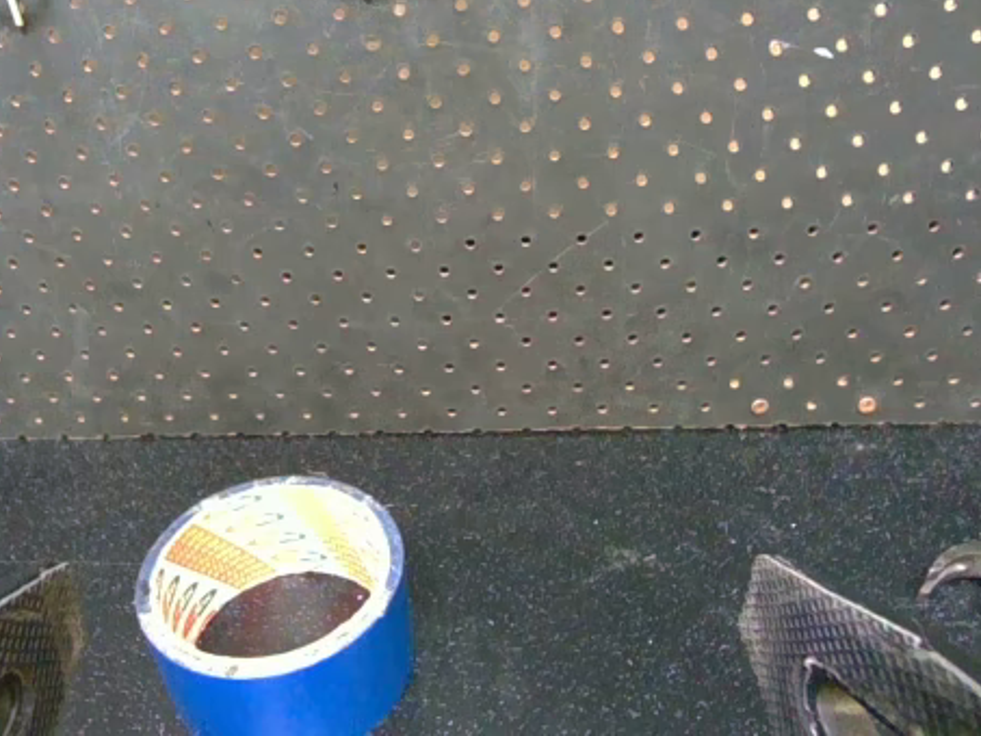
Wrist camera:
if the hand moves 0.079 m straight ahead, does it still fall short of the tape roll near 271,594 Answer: yes
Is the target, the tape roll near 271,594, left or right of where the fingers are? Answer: It's left for the tape roll near 271,594.
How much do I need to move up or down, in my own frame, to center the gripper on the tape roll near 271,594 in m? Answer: A correction of 0.153 m down.
